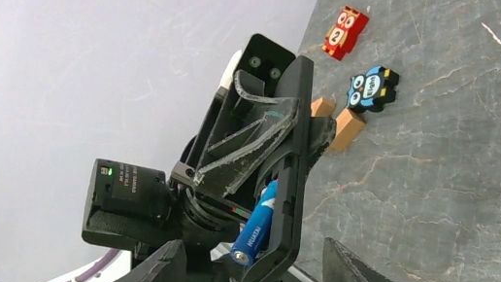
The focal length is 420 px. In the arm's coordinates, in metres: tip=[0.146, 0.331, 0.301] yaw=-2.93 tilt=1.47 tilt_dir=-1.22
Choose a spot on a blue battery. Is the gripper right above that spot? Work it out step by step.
Blue battery: pixel (251, 238)
Going straight down, the gripper lands at: (292, 260)
Gap right in the image ≈ -0.014 m
Gap up in the image ≈ 0.012 m
Image right, in the arm's axes = (cos(yaw), sin(yaw)) = (cos(-2.93), sin(-2.93)) = (-0.978, -0.210)
Image up, in the arm's axes = (-sin(yaw), cos(yaw)) = (0.210, -0.978)
Move = gap right · image right + gap up · image up = -0.014 · (-0.978, -0.210) + 0.012 · (0.210, -0.978) = (0.016, -0.009) m
Target = tip + move = (0.146, 0.331) + (0.016, -0.009) = (0.162, 0.322) m
Distance to move = √(0.016² + (-0.009)²) = 0.018 m
Lined up (within 0.02 m)? 0.018 < 0.02, so yes
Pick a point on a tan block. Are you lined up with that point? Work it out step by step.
Tan block: pixel (349, 122)
Going straight down, the gripper lands at: (292, 260)
Gap right in the image ≈ -0.159 m, after correcting for the viewing angle (in raw pixels, the point is right of the landing spot)
Gap up in the image ≈ 0.289 m
Image right, in the arm's axes = (cos(yaw), sin(yaw)) = (cos(-2.93), sin(-2.93)) = (-0.978, -0.210)
Image up, in the arm's axes = (-sin(yaw), cos(yaw)) = (0.210, -0.978)
Move = gap right · image right + gap up · image up = -0.159 · (-0.978, -0.210) + 0.289 · (0.210, -0.978) = (0.216, -0.249) m
Target = tip + move = (0.146, 0.331) + (0.216, -0.249) = (0.362, 0.082) m
Distance to move = √(0.216² + (-0.249)²) = 0.330 m
Lined up (within 0.02 m)? 0.330 ≥ 0.02, so no
